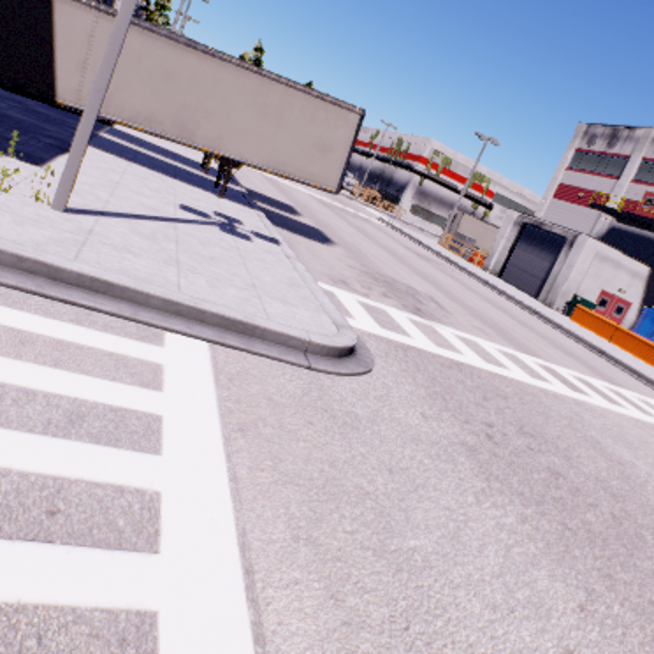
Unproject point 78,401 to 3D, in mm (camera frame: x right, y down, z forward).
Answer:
(-1973, 582, 4921)

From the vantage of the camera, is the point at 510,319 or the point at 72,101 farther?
the point at 510,319

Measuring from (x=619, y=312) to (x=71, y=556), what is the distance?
3710 centimetres

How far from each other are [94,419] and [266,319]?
11.4 feet

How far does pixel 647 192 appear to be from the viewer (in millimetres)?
37945

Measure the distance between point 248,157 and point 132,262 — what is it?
10.2 meters

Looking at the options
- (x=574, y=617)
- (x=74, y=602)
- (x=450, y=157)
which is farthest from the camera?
(x=450, y=157)

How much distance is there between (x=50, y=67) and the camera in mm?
15336

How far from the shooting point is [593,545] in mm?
6035

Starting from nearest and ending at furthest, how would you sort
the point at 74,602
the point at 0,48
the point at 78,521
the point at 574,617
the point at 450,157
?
the point at 74,602 < the point at 78,521 < the point at 574,617 < the point at 0,48 < the point at 450,157

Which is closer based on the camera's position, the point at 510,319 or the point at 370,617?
the point at 370,617

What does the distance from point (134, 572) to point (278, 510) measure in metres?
1.27

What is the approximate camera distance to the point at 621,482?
8420 millimetres

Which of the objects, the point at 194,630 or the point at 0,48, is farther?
the point at 0,48

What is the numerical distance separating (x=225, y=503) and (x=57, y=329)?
279 cm

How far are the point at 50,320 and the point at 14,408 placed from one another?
1763mm

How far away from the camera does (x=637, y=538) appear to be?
6663 millimetres

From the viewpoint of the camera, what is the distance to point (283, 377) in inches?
279

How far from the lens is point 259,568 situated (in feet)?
12.8

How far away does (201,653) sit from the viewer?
125 inches

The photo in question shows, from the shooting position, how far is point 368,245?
25664 mm

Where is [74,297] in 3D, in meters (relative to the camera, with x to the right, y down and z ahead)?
(-2.75, -0.36, 6.67)

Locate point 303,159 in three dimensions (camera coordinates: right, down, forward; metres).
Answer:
(-0.65, -5.35, 17.66)
